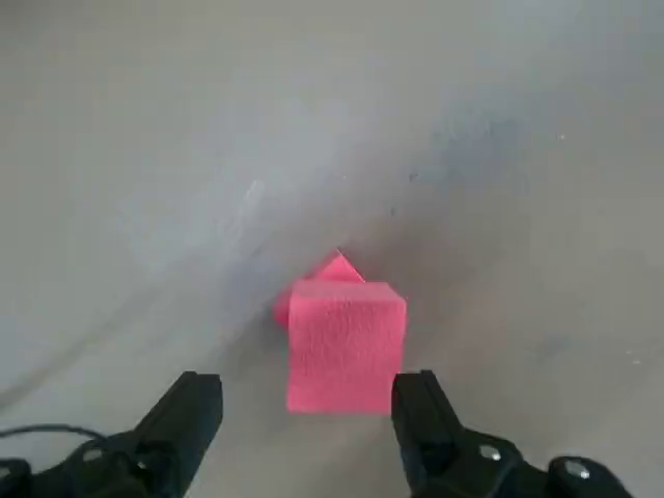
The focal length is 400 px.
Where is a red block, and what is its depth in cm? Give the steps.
Pixel: (347, 327)
Edge pixels: (289, 345), (401, 347)
Size in pixels = √((401 - 289)² + (347 - 345)²) = 112 px
Actual size ≈ 5.8 cm
Distance = focal length × actual size / size in pixels = 400 × 5.8 / 112 = 20.7 cm
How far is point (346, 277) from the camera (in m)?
0.271
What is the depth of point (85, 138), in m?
0.302
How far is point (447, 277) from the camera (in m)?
0.332
